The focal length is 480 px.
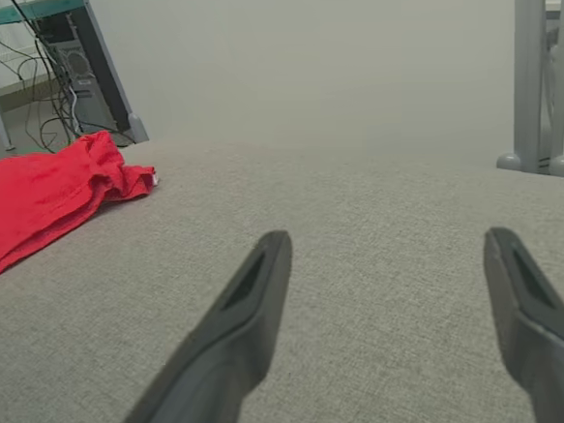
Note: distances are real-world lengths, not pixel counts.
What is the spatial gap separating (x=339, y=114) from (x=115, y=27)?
592 millimetres

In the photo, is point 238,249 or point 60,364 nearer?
point 60,364

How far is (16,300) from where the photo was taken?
1.207 ft

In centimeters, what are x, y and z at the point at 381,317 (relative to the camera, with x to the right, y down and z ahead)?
(5.3, 5.7, 25.6)

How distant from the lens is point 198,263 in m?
0.345

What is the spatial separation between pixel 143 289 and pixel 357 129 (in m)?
0.565

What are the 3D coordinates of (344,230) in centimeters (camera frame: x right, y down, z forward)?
(4.4, 1.4, 33.8)

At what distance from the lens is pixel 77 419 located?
0.259 meters

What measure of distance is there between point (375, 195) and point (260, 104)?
24.27 inches

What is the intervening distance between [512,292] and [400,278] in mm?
202

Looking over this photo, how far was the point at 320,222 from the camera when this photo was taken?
0.358 meters

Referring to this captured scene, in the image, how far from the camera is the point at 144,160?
0.585m

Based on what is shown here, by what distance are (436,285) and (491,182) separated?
0.482 ft

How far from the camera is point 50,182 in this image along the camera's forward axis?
0.465 meters

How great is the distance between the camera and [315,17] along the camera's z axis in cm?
75.8

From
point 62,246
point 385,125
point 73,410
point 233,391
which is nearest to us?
point 233,391

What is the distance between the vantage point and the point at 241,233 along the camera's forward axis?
1.204 ft

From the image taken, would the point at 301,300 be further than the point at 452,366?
Yes

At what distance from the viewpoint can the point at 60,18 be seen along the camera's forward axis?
1.394 metres

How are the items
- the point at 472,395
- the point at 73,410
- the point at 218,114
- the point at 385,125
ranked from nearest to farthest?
1. the point at 472,395
2. the point at 73,410
3. the point at 385,125
4. the point at 218,114

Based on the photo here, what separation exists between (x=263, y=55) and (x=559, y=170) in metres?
0.550

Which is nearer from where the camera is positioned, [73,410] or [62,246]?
[73,410]

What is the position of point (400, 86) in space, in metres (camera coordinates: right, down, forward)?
(0.182, -0.195, 0.720)
